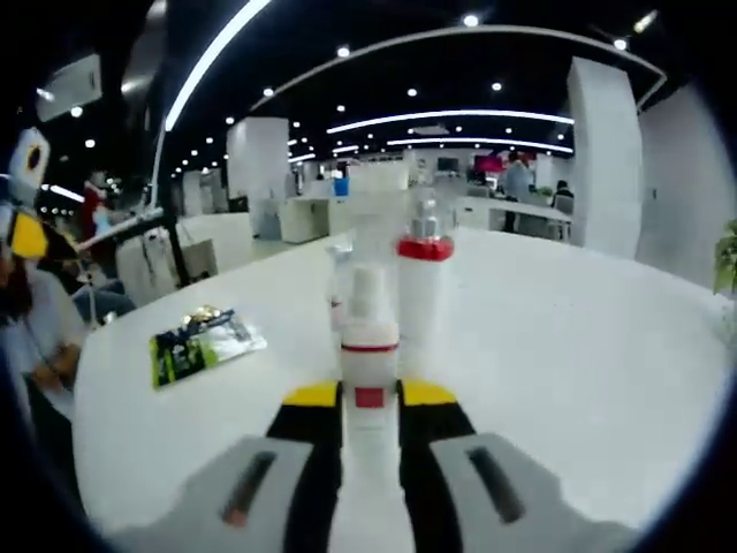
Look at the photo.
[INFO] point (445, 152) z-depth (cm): 493.6
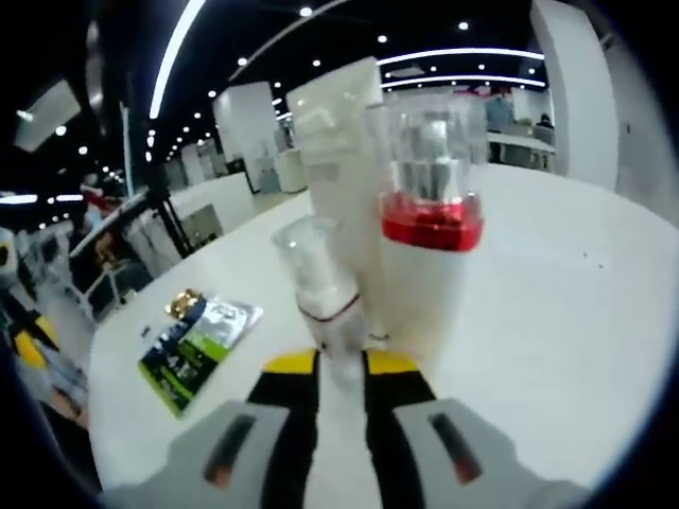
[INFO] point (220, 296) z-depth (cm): 28.0
